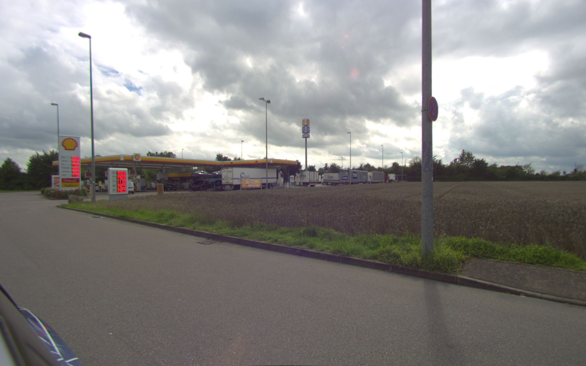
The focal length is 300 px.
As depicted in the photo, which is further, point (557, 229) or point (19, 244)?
point (19, 244)

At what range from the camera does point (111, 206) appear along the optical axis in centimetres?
1908

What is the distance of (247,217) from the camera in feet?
31.2

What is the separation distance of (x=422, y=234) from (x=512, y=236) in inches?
63.9

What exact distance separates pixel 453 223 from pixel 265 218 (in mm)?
5168

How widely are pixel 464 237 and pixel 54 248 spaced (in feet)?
30.0

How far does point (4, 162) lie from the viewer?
69923mm

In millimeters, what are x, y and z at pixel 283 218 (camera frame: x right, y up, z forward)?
(-167, -1094, 9372)

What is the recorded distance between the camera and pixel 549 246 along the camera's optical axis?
4.95 m

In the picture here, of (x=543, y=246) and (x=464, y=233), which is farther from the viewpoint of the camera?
(x=464, y=233)

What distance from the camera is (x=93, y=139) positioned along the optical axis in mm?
22616

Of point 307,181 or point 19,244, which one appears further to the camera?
point 307,181

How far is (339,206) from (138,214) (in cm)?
931

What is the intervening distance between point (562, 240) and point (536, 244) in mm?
441

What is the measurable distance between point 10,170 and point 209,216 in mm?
84767

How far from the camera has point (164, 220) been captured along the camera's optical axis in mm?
11657

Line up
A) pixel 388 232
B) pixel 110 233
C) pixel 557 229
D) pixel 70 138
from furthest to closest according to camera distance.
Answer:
pixel 70 138
pixel 110 233
pixel 388 232
pixel 557 229

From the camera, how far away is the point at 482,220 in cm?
626

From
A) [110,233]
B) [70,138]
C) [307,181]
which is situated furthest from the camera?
[307,181]

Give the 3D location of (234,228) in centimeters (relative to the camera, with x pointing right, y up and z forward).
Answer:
(-161, -136, 908)

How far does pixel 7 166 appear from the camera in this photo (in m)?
69.1

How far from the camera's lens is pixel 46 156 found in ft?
243

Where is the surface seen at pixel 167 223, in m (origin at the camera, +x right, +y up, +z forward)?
(-4.35, -1.46, 10.95)
